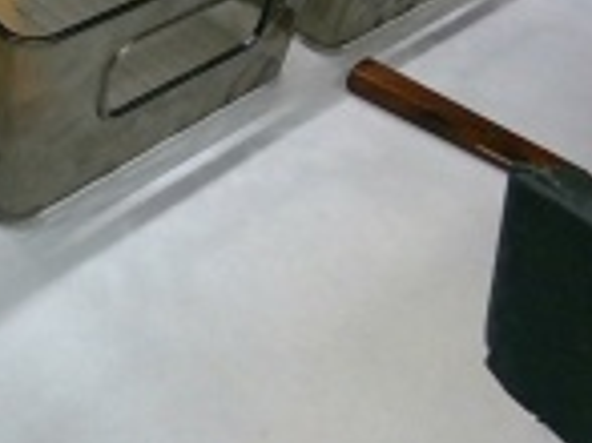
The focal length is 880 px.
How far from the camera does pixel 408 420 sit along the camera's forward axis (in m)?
0.273

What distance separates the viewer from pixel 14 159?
25.3cm

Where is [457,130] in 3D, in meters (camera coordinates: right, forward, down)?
(0.061, 0.367, -0.037)

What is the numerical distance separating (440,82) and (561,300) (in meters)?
0.318

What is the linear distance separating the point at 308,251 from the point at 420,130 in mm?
92

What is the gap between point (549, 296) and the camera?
94 millimetres

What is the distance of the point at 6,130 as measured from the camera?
0.246 m

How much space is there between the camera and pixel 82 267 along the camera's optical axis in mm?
275

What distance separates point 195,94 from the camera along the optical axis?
1.043 feet

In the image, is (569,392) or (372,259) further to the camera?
(372,259)

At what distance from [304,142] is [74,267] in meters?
0.113

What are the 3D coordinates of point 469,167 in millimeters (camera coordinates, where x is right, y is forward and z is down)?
(65, 365, -22)

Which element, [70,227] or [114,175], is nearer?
[70,227]

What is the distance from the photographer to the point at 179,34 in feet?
1.207

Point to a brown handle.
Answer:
(453,122)

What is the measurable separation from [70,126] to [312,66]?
148 mm

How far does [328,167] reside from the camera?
1.121 ft

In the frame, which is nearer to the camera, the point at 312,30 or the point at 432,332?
the point at 432,332
